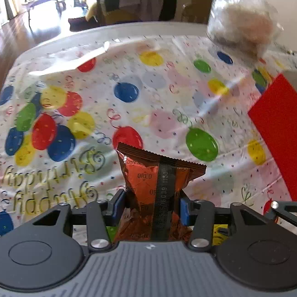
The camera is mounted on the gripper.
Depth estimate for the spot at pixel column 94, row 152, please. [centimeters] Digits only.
20.7
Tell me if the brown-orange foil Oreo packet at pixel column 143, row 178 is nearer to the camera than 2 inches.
Nope.
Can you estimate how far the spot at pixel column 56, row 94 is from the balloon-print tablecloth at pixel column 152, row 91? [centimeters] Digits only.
15.7
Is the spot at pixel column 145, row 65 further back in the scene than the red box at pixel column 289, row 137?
Yep.
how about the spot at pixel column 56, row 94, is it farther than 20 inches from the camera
Nope.
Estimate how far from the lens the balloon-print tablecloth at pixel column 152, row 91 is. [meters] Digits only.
0.264
